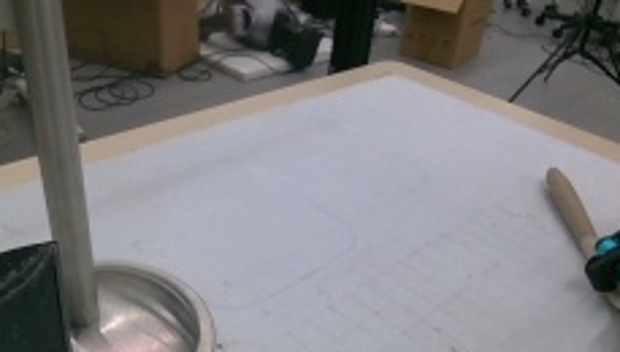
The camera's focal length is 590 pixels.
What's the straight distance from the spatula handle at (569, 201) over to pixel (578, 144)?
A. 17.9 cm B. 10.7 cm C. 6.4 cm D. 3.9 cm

A. 17.9 cm

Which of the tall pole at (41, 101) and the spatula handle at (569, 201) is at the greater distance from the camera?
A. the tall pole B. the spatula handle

B. the spatula handle

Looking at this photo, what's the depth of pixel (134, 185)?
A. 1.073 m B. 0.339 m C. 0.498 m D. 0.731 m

C. 0.498 m

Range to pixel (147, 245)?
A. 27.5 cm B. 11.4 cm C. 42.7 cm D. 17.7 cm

C. 42.7 cm

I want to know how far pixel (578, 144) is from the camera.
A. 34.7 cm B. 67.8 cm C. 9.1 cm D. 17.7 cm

B. 67.8 cm

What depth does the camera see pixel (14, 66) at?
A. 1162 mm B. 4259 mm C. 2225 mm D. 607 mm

C. 2225 mm

